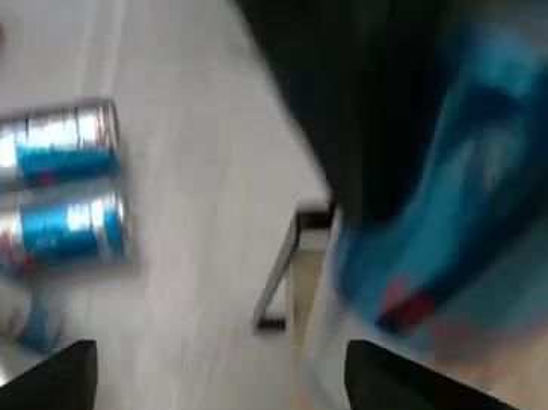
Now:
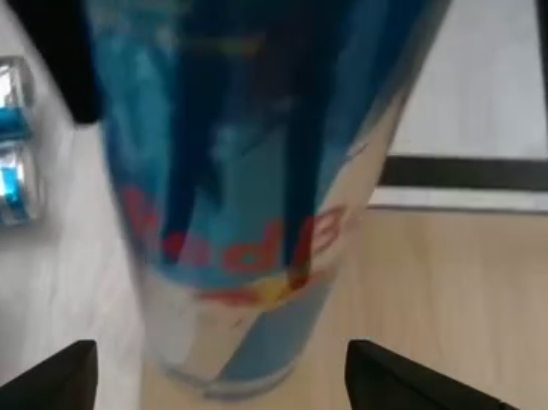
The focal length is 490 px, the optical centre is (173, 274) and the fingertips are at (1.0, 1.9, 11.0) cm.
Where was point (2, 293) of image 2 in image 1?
[98, 326]
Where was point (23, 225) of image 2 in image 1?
[118, 261]
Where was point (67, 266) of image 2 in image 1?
[158, 298]
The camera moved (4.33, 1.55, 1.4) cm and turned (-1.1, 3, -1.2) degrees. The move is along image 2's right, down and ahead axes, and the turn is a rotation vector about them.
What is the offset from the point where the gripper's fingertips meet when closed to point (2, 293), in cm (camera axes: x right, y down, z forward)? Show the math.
In image 1: (98, 326)
Lens distortion: small
Without the rotation = (98, 326) rotated by (1.1, -3, 1.2) degrees = (71, 315)
Parallax in x = 71 - 2 = 69 px
Pixels from centre = 71 - 173 = -102 px
Depth = (focal length * move right - pixels from centre * move ahead) / parallax = (490 * 4.33 - (-102) * 1.4) / 69 = (2121.7 - (-142.8)) / 69 = 2264.5 / 69 = 32.8 cm
Right of the camera = (x - centre x) * depth / focal length = (2 - 173) * 32.8 / 490 = -11.4 cm
Down from the camera = (y - centre y) * depth / focal length = (293 - 274) * 32.8 / 490 = 1.3 cm
From the fingertips = (right, down, depth) - fingertips = (-11.4, 1.3, 32.8) - (1.0, 1.9, 11.0) = (-12.4, -0.6, 21.8) cm
Would closing now pinch that exact spot? no
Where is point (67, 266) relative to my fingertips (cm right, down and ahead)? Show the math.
In image 1: (158, 298)
Lens distortion: small
Without the rotation = (158, 298) rotated by (1.1, -3, 1.2) degrees = (132, 288)
Parallax in x = 132 - 67 = 65 px
Pixels from centre = 132 - 173 = -41 px
Depth = (focal length * move right - pixels from centre * move ahead) / parallax = (490 * 4.33 - (-41) * 1.4) / 65 = (2121.7 - (-57.4)) / 65 = 2179.1 / 65 = 33.5 cm
Right of the camera = (x - centre x) * depth / focal length = (67 - 173) * 33.5 / 490 = -7.2 cm
Down from the camera = (y - centre y) * depth / focal length = (266 - 274) * 33.5 / 490 = -0.5 cm
From the fingertips = (right, down, depth) - fingertips = (-7.2, -0.5, 33.5) - (1.0, 1.9, 11.0) = (-8.2, -2.4, 22.5) cm
Would closing now pinch that exact spot? no
